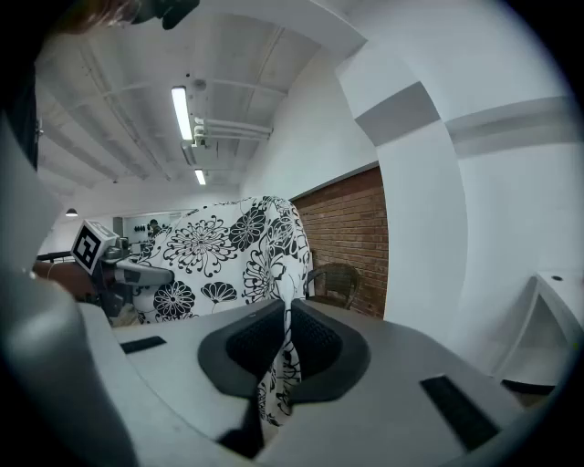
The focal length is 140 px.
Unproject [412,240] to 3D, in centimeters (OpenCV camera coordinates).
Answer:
(61.8, 4.2, 56.9)

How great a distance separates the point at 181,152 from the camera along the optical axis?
278.8cm

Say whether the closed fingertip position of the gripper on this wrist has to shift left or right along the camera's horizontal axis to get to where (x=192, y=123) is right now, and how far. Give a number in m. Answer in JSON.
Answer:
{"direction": "left", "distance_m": 1.519}

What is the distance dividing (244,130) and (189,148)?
120.5 cm

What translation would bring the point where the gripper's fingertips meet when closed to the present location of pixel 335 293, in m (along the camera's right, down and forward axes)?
(0.420, 0.523, 1.096)

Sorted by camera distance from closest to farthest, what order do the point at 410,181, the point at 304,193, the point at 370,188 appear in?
1. the point at 410,181
2. the point at 370,188
3. the point at 304,193

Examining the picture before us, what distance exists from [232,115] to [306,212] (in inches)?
87.73

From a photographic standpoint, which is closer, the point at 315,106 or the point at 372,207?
the point at 372,207

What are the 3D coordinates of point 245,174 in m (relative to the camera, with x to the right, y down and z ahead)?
(-1.534, -1.902, 4.254)

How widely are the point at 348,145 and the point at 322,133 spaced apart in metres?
0.361

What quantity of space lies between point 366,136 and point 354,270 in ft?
3.310

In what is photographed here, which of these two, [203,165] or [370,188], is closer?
[370,188]

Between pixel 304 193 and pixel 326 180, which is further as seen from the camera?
pixel 304 193

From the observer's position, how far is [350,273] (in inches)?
42.62

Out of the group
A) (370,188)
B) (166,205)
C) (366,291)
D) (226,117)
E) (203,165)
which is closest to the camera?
(370,188)

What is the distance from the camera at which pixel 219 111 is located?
5.802ft

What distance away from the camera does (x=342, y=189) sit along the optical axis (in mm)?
1198

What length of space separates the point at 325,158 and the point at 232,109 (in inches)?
81.00

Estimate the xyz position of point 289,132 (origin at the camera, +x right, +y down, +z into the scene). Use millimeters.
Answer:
(-22, -1337, 1623)

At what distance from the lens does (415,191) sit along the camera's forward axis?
1.748 ft

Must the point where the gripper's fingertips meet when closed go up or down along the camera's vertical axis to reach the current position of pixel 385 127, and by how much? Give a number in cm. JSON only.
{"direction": "up", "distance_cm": 61.4}

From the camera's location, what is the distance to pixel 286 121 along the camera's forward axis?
1.667 meters

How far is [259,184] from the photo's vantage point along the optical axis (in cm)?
293.3

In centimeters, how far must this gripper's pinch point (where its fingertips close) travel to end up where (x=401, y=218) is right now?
79.4

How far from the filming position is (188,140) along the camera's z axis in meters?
1.866

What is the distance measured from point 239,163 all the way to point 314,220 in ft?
10.622

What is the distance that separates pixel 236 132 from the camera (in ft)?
6.408
